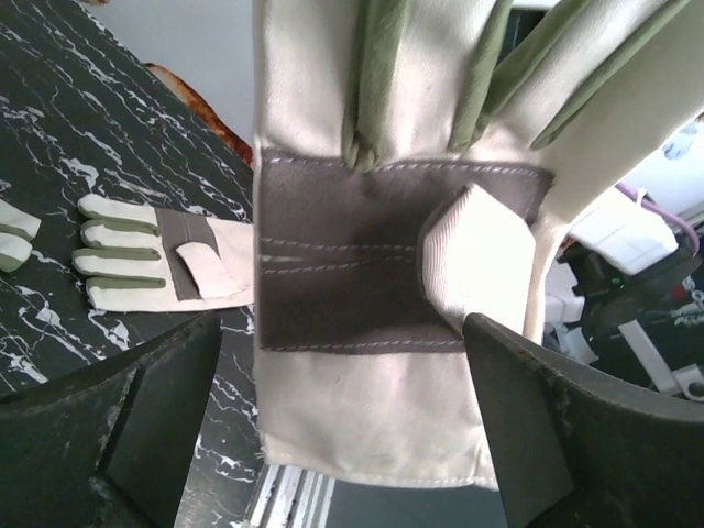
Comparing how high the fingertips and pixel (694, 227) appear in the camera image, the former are lower.
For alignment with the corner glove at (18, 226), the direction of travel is left.
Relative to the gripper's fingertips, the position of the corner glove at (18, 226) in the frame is higher.
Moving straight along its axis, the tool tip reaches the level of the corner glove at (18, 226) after 18.9 centimetres.
